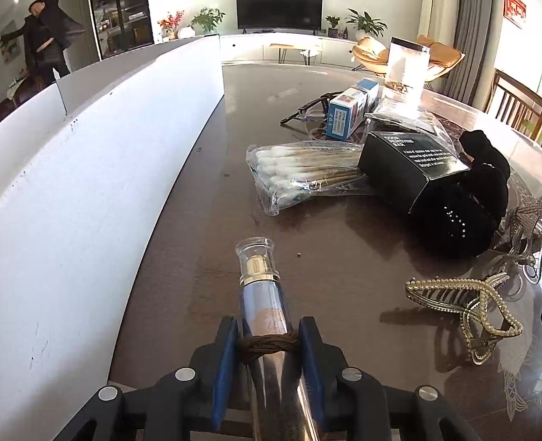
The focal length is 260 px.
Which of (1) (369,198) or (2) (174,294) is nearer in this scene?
(2) (174,294)

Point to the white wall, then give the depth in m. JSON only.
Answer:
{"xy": [61, 200], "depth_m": 0.079}

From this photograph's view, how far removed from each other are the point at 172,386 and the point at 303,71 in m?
0.534

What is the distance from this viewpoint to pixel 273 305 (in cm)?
10.5

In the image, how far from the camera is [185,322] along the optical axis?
0.115m

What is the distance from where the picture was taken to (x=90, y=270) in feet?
0.316

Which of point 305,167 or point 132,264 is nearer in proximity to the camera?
point 132,264

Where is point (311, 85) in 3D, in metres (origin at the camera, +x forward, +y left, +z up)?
(0.376, -0.064, 0.219)

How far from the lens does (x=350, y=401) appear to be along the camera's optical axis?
0.194 feet

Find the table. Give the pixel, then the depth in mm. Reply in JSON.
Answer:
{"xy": [335, 262], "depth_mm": 141}

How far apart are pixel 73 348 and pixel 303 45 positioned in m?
2.665

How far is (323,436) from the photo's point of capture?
0.257 feet

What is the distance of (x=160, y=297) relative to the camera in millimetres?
124

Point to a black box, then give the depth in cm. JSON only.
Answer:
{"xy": [411, 166], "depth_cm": 15.2}

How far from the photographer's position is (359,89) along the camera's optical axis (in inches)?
9.81

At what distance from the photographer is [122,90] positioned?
0.115 meters

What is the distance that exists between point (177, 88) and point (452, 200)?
8.97 inches

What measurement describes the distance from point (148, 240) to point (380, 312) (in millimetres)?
143

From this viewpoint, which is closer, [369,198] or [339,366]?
[339,366]

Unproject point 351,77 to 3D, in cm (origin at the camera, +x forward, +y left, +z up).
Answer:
(44.5, -15.7, 29.0)
